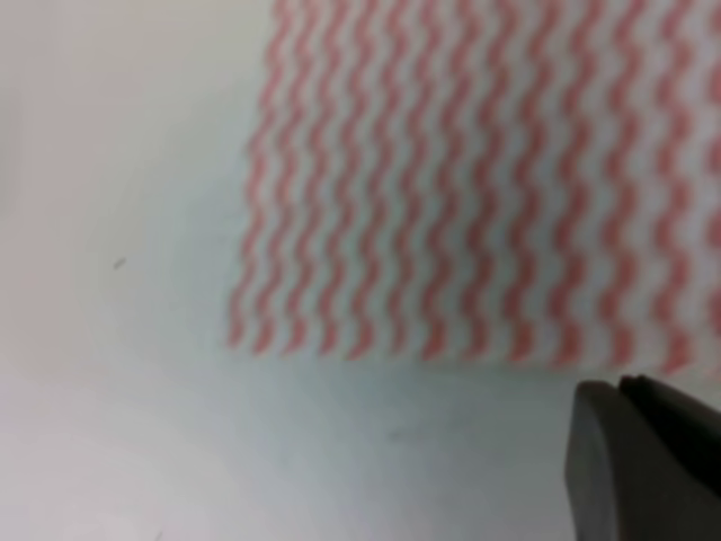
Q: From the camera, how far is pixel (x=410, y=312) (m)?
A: 0.240
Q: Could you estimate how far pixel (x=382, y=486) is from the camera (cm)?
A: 23.3
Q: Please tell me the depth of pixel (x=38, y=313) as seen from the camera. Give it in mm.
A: 335
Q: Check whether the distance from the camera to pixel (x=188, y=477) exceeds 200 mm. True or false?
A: true
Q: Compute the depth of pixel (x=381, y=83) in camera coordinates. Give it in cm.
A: 26.3
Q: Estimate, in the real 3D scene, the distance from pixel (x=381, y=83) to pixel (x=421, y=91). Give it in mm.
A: 18
